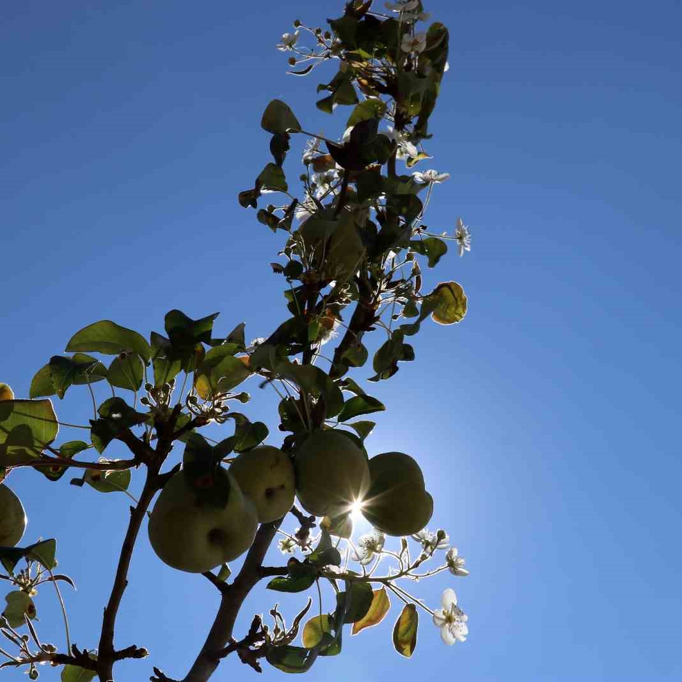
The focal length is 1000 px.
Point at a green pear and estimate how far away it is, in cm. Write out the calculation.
Position in the image: (200, 526)
Opposite edges: (147, 525), (256, 526)
Size in the image = sqrt((256 - 147)^2 + (526 - 525)^2) = 109 px
Physical size: about 7.0 cm
Distance from the camera = focal length * physical size / size in the image = 1000 * 7.0 / 109 = 64.2 cm
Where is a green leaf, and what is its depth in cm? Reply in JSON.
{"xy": [12, 431], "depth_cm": 64.4}
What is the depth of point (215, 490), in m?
0.61
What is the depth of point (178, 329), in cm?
67.1
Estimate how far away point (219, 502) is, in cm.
60.8
